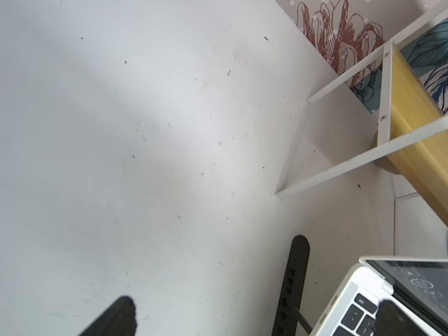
Straight-line distance, gripper fingertips to the black folding stand seen at [289, 309]? (Unit: centimetres) Spell it out.
twenty-five centimetres
